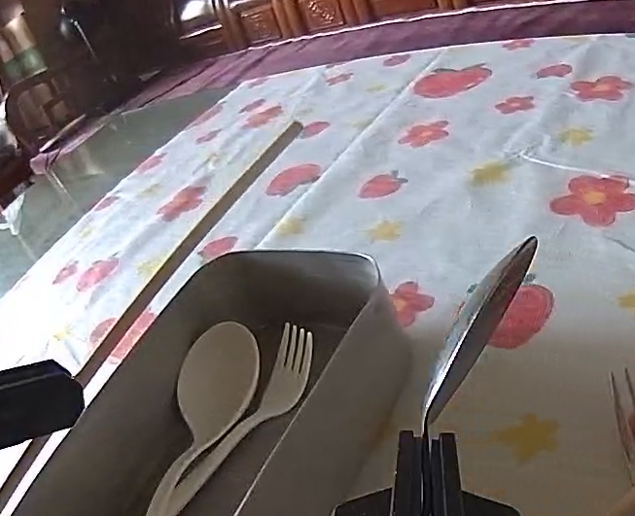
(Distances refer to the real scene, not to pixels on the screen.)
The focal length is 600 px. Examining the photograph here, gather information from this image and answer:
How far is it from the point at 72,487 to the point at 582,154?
1.214 ft

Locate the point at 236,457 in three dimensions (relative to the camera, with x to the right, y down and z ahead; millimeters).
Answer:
(-42, 96, 280)

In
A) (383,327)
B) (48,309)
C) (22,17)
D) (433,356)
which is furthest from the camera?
(22,17)

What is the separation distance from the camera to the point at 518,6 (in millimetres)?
1094

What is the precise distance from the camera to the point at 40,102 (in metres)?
1.721

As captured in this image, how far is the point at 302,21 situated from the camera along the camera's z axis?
1.522 m

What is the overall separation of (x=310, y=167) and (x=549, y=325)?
0.296 metres

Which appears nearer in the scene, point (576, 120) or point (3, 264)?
point (576, 120)

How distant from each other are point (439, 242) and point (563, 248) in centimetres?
7.8

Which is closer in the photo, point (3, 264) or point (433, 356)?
point (433, 356)

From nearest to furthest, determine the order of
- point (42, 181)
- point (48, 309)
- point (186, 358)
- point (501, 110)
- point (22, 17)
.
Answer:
1. point (186, 358)
2. point (501, 110)
3. point (48, 309)
4. point (42, 181)
5. point (22, 17)

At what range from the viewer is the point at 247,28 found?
164.6 cm

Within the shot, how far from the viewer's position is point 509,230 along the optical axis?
0.340 meters

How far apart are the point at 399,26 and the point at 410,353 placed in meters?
1.114

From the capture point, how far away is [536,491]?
0.205 metres

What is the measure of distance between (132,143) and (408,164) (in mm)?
538

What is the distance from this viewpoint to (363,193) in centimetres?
44.3

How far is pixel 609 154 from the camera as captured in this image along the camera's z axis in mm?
364

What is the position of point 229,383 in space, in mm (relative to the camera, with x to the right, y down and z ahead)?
(-46, 63, 301)

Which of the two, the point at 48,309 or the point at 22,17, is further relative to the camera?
the point at 22,17

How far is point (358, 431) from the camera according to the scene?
24.5 cm

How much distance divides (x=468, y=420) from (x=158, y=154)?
0.596 metres

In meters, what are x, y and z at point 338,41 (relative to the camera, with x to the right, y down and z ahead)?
(0.035, -0.492, 1.300)
